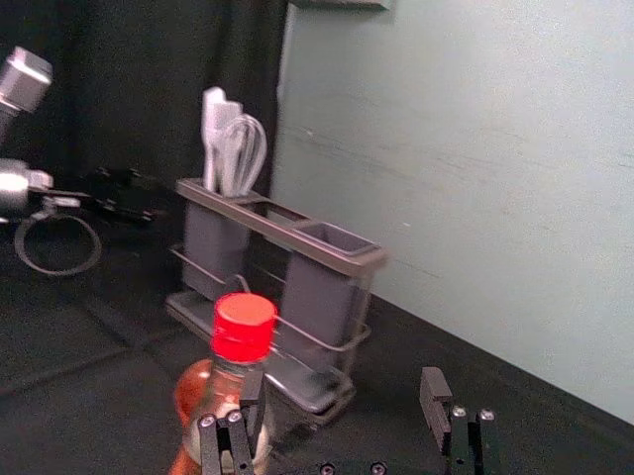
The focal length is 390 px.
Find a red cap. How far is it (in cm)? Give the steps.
Pixel: (245, 316)
Edges: (239, 362), (247, 292)
Apparent span = √((247 - 239)² + (362 - 292)²) = 70 px
True span ≈ 3.5 cm
Distance = focal length · true span / apparent span = 390 · 3.5 / 70 = 19.5 cm
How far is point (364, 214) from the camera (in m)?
0.945
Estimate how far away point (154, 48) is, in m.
0.842
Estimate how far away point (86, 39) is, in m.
0.762
